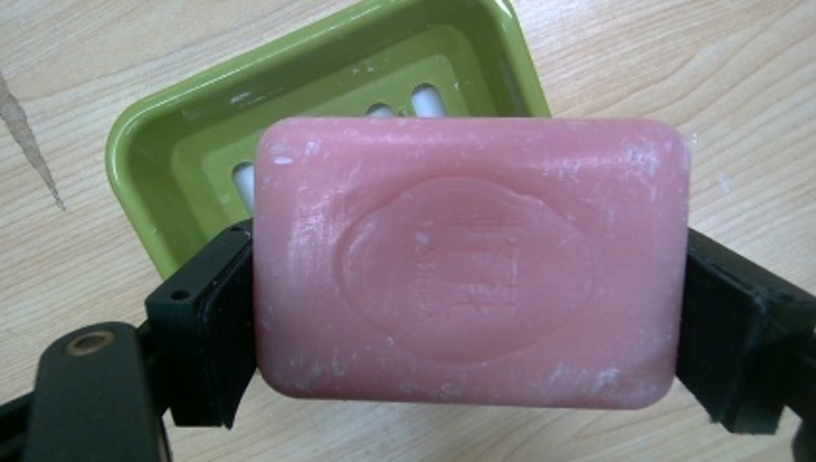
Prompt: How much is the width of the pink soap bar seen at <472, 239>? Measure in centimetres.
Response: 4.8 cm

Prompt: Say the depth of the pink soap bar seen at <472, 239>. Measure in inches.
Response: 2.7 in

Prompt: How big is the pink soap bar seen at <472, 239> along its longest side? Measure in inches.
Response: 2.9 in

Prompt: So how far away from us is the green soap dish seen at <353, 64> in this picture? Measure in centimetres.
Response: 13.7 cm

